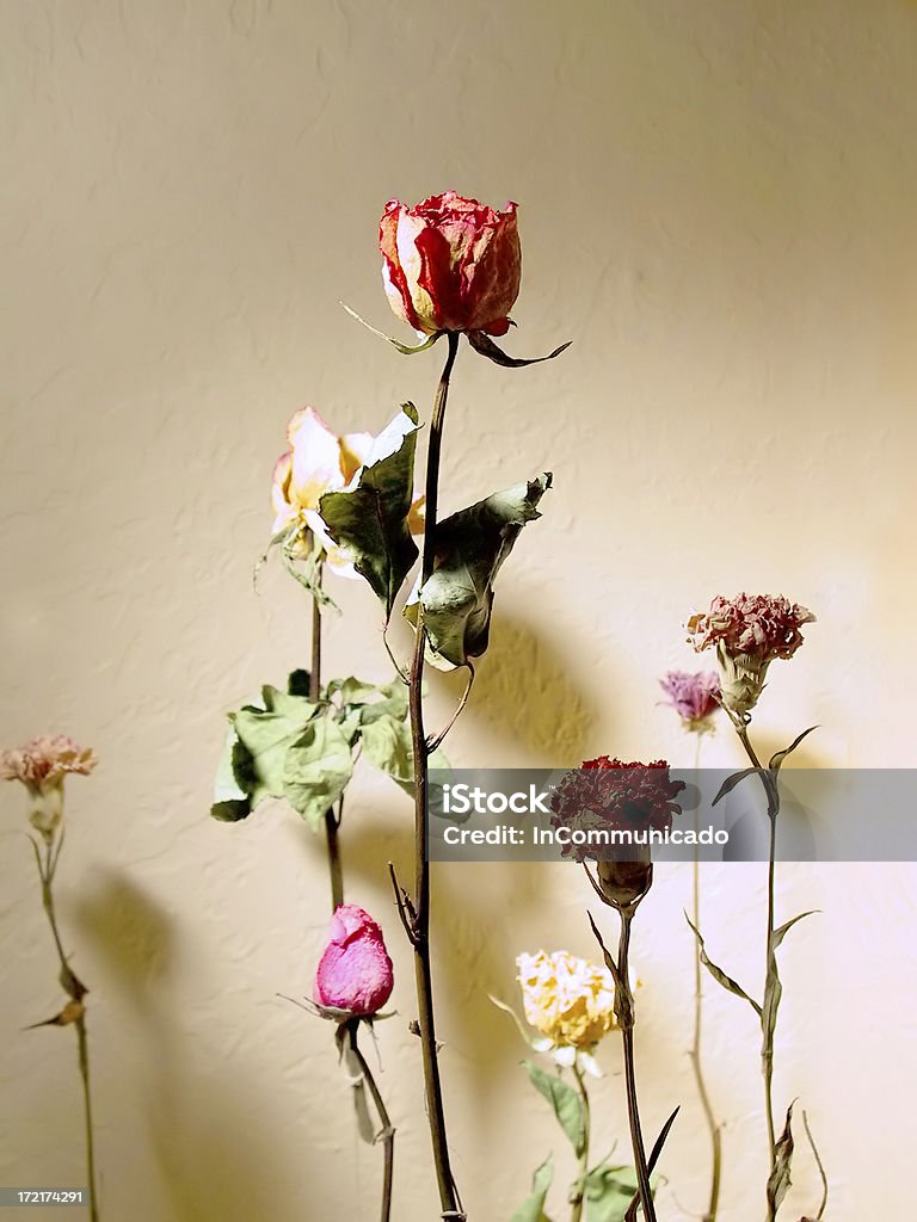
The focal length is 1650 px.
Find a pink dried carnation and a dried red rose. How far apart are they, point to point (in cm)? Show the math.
Pink dried carnation: at (615, 798), depth ≈ 54.3 cm
Dried red rose: at (451, 264), depth ≈ 49.2 cm
Offset across the image ≈ 17.4 cm
Depth offset = 54.3 - 49.2 = 5.1 cm
Distance = √(offset across the image² + depth offset²) = √(17.4² + 5.1²) = 18.1 cm
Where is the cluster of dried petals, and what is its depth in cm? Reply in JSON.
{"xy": [317, 479], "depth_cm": 61.0}
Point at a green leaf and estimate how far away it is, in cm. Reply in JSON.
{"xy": [380, 511], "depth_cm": 51.0}
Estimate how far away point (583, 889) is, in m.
0.687
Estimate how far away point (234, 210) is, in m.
0.673
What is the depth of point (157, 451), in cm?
66.8
